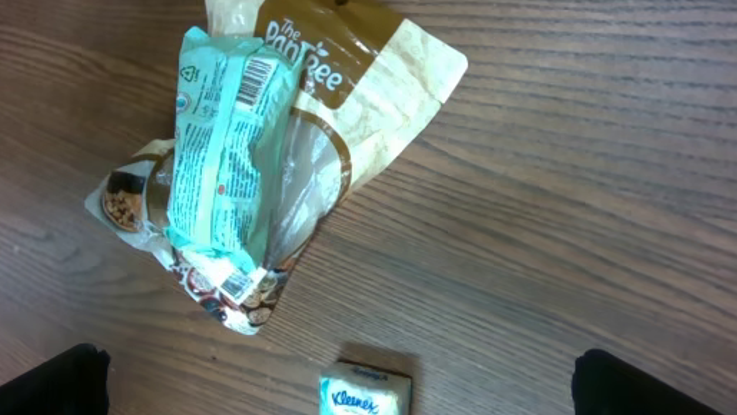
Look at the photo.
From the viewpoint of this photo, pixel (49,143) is 0.381 m away.
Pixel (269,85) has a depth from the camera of 0.235 m.
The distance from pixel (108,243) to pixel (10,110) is 0.156 m.
